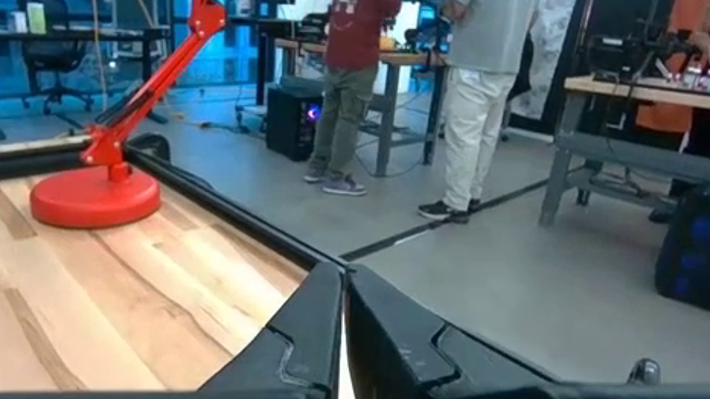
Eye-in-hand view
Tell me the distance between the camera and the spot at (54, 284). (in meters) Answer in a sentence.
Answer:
The range from the camera to the spot at (54, 284) is 0.41m.
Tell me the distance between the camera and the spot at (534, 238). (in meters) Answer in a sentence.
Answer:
The range from the camera to the spot at (534, 238) is 2.51m.
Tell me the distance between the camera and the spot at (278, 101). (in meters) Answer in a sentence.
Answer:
The range from the camera to the spot at (278, 101) is 3.34m.
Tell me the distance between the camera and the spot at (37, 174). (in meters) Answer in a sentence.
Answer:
The range from the camera to the spot at (37, 174) is 0.65m.
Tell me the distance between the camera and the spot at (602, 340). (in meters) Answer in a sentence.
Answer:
The range from the camera to the spot at (602, 340) is 1.76m.
